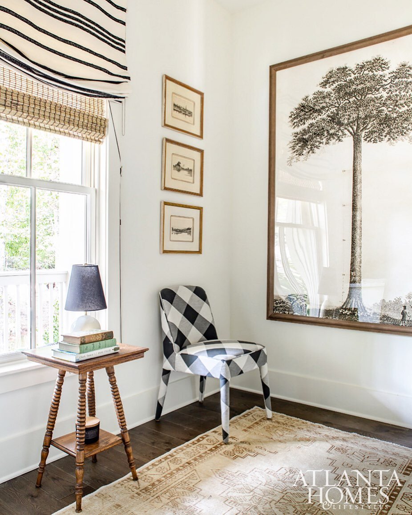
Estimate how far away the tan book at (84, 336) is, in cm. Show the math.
Edges: (61, 340), (113, 334)
Actual size ≈ 23.5 cm
Size in pixels = √((113 - 61)² + (340 - 334)²) = 52 px
Focal length ≈ 430 px
Depth = focal length · actual size / size in pixels = 430 · 23.5 / 52 = 194.3 cm
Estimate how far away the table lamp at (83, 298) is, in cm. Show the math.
Edges: (81, 264), (88, 331)
Actual size ≈ 32.0 cm
Size in pixels = √((88 - 81)² + (331 - 264)²) = 67 px
Depth = focal length · actual size / size in pixels = 430 · 32.0 / 67 = 205.4 cm
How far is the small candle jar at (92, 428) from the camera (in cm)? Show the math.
Edges: (92, 416), (91, 444)
Actual size ≈ 13.0 cm
Size in pixels = √((92 - 91)² + (444 - 416)²) = 28 px
Depth = focal length · actual size / size in pixels = 430 · 13.0 / 28 = 199.6 cm
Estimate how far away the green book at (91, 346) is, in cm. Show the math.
Edges: (58, 348), (117, 344)
Actual size ≈ 26.4 cm
Size in pixels = √((117 - 58)² + (348 - 344)²) = 59 px
Depth = focal length · actual size / size in pixels = 430 · 26.4 / 59 = 192.4 cm
